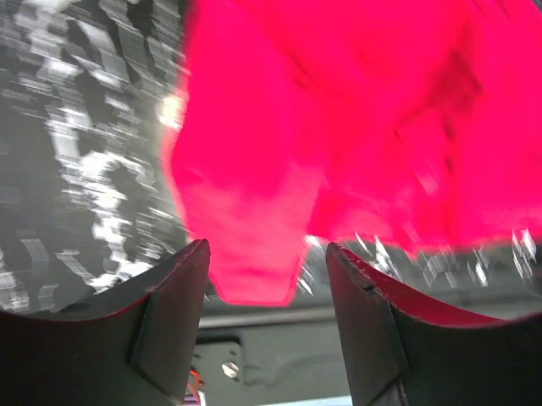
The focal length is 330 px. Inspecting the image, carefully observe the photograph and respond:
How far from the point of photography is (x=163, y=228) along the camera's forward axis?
1.036 feet

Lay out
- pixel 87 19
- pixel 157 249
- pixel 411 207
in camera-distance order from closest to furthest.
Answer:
pixel 87 19, pixel 411 207, pixel 157 249

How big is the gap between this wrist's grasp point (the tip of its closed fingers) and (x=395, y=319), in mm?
82

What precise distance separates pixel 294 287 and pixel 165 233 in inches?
5.61

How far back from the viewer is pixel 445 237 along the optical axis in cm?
31.5

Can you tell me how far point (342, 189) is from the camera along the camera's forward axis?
11.41 inches

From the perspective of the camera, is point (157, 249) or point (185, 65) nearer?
point (185, 65)

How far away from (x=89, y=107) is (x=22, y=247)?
15.8cm

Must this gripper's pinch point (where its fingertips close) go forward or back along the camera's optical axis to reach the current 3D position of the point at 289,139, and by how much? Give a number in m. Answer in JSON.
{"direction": "forward", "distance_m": 0.131}

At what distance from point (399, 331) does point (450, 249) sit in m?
0.314

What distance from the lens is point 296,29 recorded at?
0.253 m

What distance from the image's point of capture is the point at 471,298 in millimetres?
367

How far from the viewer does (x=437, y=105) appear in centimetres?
27.6

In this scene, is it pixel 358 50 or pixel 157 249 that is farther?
pixel 157 249

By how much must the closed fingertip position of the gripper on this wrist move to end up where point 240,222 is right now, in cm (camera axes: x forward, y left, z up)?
(15.8, 2.8, 0.4)

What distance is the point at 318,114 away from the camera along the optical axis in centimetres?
27.7

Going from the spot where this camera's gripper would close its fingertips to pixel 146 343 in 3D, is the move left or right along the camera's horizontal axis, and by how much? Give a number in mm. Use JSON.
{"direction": "left", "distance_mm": 28}

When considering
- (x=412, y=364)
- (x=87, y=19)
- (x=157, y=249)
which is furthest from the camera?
(x=157, y=249)

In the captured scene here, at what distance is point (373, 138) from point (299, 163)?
0.219 feet

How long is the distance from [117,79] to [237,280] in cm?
21.0

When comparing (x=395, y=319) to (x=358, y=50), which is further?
(x=358, y=50)

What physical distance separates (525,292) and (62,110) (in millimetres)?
502

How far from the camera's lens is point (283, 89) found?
0.875ft

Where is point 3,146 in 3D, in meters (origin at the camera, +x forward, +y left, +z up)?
(0.279, 0.230, 0.051)

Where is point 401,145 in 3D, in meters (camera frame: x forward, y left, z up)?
(0.285, -0.112, 0.052)

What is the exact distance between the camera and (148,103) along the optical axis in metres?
0.272

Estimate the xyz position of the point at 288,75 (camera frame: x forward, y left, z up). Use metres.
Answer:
(0.263, -0.013, 0.104)
